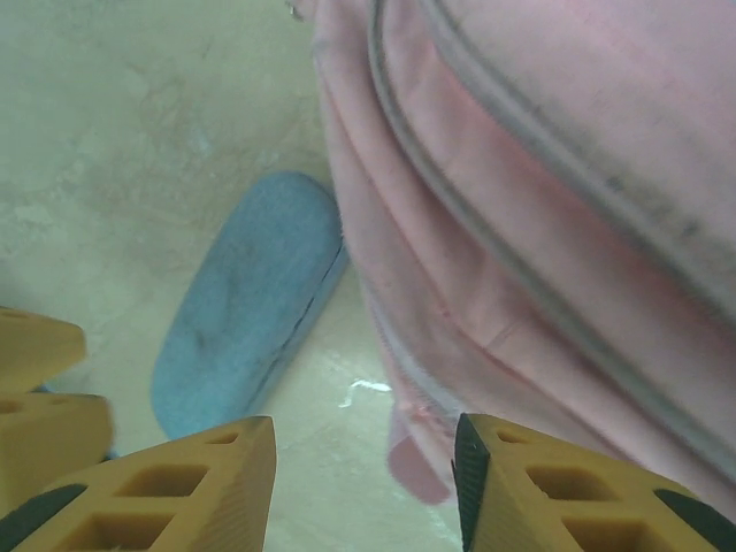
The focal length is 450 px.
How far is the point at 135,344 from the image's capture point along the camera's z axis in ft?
0.95

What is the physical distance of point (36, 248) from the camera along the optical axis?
0.33 metres

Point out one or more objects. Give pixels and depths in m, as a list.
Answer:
- pouch [246, 311]: 0.228 m

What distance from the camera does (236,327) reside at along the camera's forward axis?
0.23 m

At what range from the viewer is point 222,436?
81 mm

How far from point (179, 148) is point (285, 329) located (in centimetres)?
13.5

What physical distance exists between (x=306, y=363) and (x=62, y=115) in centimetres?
25.9

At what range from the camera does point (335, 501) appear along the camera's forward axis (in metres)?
0.23

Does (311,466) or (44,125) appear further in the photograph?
(44,125)

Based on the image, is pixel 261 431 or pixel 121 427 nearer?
pixel 261 431

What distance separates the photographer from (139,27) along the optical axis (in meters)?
0.28

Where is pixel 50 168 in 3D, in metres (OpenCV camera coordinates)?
(-0.235, -0.078, 0.326)

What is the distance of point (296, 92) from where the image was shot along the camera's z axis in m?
0.23

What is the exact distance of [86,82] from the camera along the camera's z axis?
305 millimetres

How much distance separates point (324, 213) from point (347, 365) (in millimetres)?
76

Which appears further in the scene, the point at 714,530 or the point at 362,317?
the point at 362,317

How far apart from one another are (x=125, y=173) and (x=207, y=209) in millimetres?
76

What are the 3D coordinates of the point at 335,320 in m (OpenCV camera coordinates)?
(-0.018, 0.023, 0.228)
